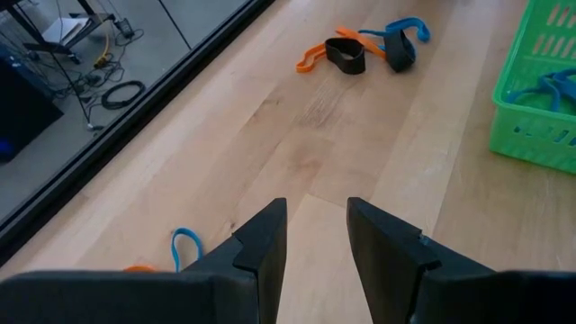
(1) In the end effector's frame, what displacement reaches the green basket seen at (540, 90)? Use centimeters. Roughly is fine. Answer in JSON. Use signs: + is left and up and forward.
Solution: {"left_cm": -19, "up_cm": 3, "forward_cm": 15}
